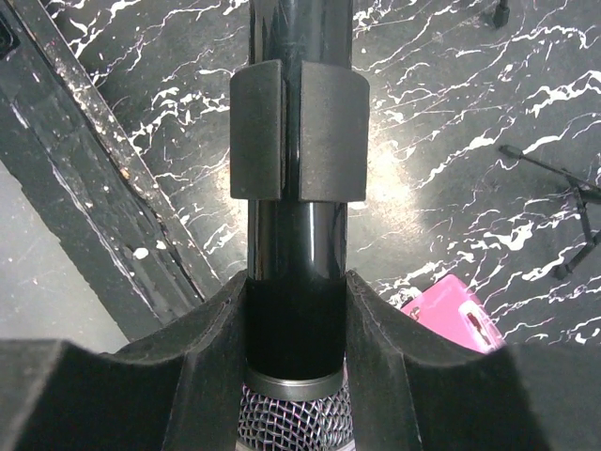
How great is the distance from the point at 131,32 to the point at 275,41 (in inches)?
15.66

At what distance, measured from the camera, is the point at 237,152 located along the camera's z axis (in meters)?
0.116

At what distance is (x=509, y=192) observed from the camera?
1.422ft

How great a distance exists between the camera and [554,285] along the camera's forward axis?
453mm

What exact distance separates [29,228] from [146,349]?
511 millimetres

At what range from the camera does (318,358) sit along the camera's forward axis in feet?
0.380

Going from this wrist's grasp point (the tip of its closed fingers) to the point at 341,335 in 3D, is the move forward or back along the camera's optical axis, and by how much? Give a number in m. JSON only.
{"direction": "back", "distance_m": 0.027}

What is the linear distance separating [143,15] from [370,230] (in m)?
0.361

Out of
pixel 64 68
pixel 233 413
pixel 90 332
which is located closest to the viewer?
pixel 233 413

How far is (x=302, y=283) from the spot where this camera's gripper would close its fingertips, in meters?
0.035

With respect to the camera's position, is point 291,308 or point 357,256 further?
point 357,256

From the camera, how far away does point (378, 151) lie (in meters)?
0.431

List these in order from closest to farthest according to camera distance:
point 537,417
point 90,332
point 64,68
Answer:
1. point 537,417
2. point 64,68
3. point 90,332

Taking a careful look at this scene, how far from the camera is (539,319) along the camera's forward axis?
1.519 feet

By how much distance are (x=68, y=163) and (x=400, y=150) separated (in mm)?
407

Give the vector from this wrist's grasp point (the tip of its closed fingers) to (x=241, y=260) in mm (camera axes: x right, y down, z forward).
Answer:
(-73, 20, 316)

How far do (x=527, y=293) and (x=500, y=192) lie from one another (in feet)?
0.442

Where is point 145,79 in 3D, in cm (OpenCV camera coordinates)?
(-18.2, -17.5, 42.7)

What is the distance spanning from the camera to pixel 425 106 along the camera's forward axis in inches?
16.49

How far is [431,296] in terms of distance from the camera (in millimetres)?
446

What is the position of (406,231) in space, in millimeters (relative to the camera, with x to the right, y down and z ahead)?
(128, 3, 449)

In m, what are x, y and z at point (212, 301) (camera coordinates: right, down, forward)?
(-0.026, 0.021, 0.106)

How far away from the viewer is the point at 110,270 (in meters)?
0.475

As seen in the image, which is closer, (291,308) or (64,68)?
(291,308)

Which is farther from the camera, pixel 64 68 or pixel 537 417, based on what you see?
pixel 64 68

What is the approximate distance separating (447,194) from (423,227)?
0.161ft

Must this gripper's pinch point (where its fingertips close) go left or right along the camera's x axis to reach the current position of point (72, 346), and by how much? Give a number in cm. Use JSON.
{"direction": "left", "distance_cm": 2.1}
